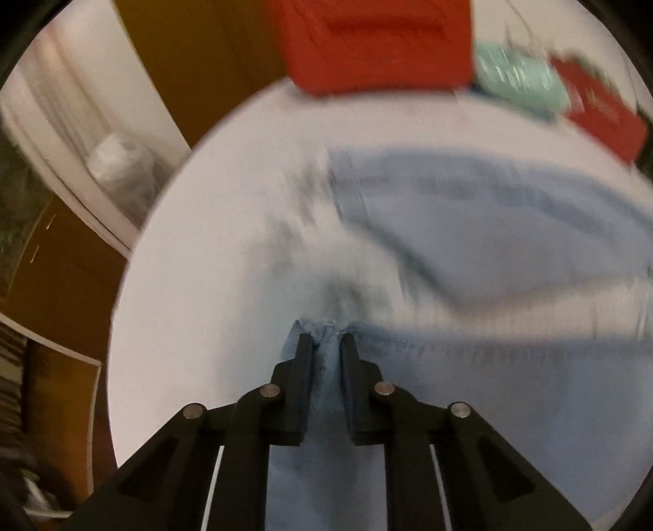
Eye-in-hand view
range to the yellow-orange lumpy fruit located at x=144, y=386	not in view
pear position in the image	no pear in view
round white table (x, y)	x=196, y=286
